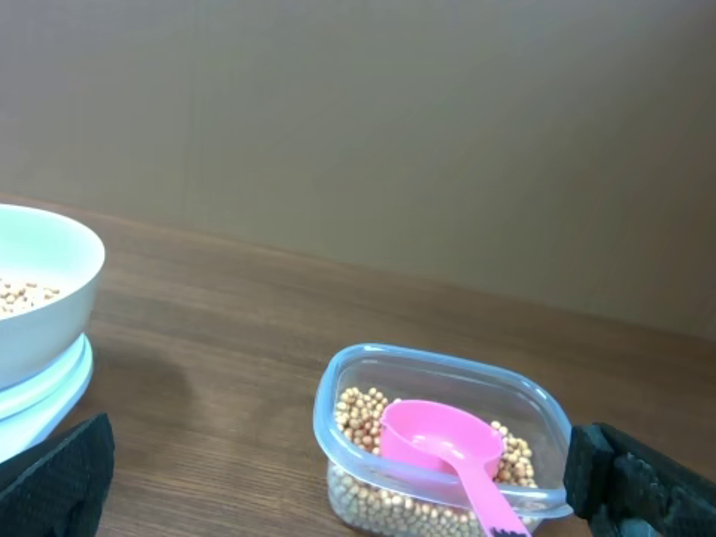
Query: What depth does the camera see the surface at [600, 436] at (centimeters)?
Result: Looks like 9.0 cm.
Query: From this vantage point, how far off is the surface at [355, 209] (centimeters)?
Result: About 61.1 cm.
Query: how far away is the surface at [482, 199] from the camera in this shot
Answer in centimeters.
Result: Around 59.9 cm.
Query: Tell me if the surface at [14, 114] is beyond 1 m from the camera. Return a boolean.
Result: false
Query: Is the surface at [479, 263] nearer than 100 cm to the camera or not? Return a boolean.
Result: true
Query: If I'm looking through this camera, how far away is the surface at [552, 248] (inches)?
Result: I'd estimate 24.5 in.
